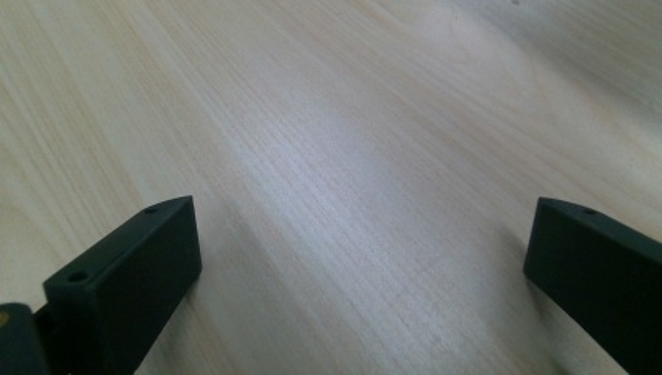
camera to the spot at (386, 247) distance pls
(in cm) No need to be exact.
Seen from the camera, the spot at (386, 247) lies at a depth of 13 cm.
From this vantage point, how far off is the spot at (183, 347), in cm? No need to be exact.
The spot at (183, 347) lies at roughly 11 cm from the camera.
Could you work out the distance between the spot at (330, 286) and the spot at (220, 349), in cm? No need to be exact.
The estimated distance from the spot at (220, 349) to the spot at (330, 286) is 4 cm.
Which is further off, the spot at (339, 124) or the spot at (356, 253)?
Looking at the spot at (339, 124) and the spot at (356, 253), the one further back is the spot at (339, 124).
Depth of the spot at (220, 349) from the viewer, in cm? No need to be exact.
The distance between the camera and the spot at (220, 349) comes out to 11 cm.
